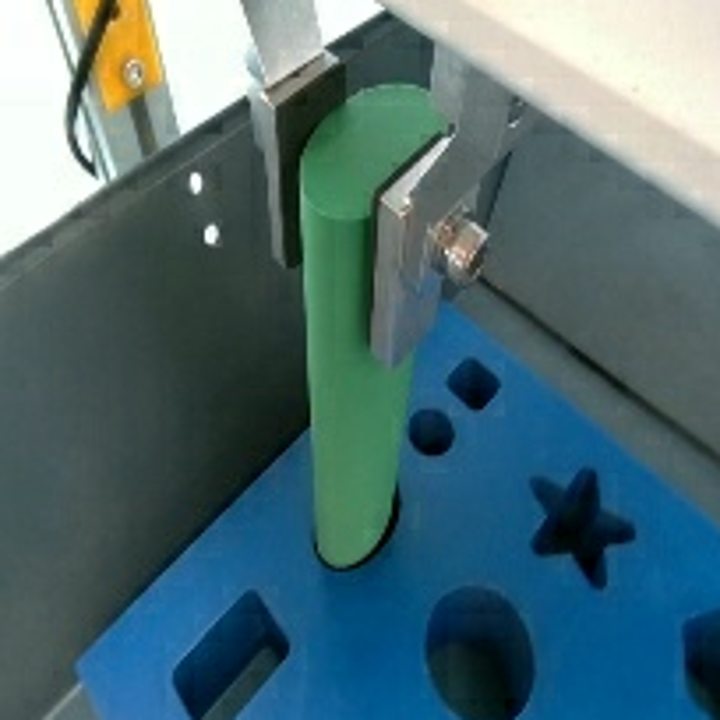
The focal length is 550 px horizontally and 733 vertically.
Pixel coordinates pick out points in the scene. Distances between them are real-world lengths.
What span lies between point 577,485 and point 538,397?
0.04m

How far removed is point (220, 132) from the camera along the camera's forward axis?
9.65 inches

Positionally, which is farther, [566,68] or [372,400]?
[372,400]

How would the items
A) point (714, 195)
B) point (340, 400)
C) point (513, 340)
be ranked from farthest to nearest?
point (513, 340)
point (340, 400)
point (714, 195)

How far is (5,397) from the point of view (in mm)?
207

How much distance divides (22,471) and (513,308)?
0.30m

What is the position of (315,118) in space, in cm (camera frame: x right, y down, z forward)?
(-1.1, -4.4, 13.6)

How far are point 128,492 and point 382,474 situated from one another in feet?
0.43

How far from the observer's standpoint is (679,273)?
1.082ft

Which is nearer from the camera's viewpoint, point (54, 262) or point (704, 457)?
point (54, 262)

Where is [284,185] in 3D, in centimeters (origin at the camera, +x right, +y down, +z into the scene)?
(-1.9, -3.3, 13.8)

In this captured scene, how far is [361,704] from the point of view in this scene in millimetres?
207

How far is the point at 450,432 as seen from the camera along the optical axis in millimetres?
277

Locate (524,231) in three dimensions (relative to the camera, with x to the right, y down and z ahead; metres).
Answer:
(0.110, -0.065, 0.380)

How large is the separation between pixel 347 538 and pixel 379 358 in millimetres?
93

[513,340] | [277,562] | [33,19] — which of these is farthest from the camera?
[33,19]

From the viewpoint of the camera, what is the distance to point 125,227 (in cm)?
22.6

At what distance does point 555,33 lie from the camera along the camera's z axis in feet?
0.22

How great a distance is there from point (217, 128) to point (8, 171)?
1.224ft

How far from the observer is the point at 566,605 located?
22.6 centimetres

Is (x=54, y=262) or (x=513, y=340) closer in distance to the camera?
(x=54, y=262)

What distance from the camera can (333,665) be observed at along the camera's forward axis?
0.703 feet

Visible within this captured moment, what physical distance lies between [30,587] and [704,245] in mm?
374
